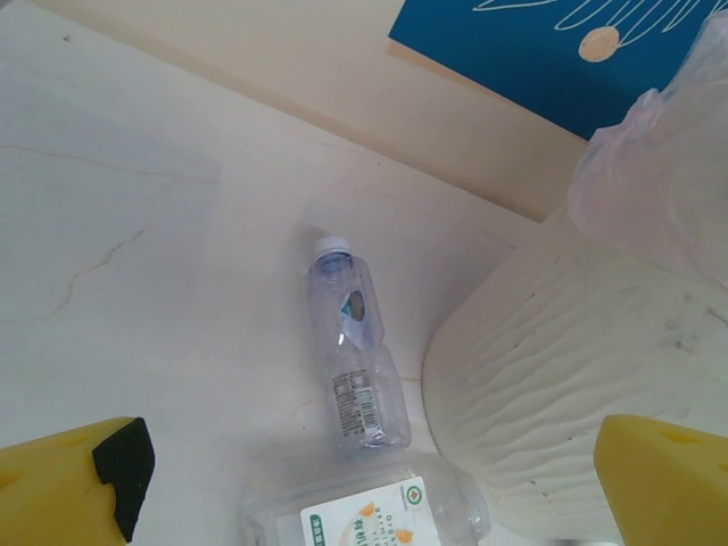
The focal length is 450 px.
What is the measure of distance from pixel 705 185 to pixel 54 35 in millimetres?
545

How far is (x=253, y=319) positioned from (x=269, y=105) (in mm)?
273

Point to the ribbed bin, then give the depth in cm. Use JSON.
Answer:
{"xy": [569, 377], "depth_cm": 25.8}

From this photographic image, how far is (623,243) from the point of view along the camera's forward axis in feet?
0.736

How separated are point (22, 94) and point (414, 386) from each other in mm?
422

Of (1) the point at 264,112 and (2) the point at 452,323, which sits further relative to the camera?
(1) the point at 264,112

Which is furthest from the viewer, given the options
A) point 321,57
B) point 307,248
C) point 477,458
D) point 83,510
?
point 321,57

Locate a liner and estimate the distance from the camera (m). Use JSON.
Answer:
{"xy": [660, 183], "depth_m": 0.209}

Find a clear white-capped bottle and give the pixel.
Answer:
(355, 358)

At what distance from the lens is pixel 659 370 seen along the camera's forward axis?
0.208 meters

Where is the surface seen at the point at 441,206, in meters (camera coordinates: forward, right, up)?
(0.543, 0.094, 0.080)

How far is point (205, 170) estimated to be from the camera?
421 millimetres

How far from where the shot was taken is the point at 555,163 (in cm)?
54.5

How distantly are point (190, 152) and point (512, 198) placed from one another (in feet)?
1.314

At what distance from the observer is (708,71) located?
198 millimetres

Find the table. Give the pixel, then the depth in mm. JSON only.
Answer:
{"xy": [149, 262], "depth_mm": 348}

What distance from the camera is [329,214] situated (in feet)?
1.501

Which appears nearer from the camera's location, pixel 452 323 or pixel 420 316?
pixel 452 323

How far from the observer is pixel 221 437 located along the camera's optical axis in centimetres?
30.2

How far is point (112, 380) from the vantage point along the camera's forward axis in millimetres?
293

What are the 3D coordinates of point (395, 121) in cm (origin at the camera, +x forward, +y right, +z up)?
(52.0, 3.6, 17.6)
